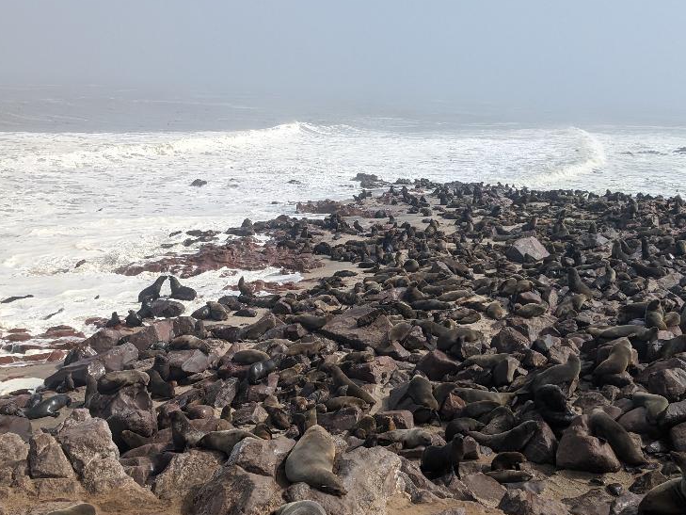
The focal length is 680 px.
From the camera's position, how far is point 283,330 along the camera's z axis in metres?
9.27

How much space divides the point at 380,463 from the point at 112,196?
1658 cm

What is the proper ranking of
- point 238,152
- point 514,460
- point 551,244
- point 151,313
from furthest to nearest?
point 238,152, point 551,244, point 151,313, point 514,460

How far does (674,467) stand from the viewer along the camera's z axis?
573 cm

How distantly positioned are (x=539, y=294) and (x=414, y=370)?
11.7ft

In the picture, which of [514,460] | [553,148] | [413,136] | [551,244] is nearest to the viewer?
[514,460]

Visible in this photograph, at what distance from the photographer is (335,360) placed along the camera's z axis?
8509 mm

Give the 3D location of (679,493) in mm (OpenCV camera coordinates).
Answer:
(2376, 1665, 5051)

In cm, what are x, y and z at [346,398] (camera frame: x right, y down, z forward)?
(3, 146, 716)

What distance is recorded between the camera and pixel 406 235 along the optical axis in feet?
50.5

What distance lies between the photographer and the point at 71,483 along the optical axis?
5.01m

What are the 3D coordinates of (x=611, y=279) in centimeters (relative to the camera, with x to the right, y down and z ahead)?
(440, 34, 1151)

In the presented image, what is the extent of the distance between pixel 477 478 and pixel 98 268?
9.41m

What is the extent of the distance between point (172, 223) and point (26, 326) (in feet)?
22.9

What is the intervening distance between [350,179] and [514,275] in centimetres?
1473

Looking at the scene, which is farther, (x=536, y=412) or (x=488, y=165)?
(x=488, y=165)

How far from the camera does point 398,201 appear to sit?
836 inches

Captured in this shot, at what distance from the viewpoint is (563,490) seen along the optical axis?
5.62 metres

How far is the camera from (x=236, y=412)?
6854mm

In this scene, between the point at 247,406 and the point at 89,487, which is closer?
the point at 89,487

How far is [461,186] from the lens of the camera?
23456 mm

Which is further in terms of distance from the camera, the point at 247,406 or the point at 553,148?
the point at 553,148

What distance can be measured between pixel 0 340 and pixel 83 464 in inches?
203
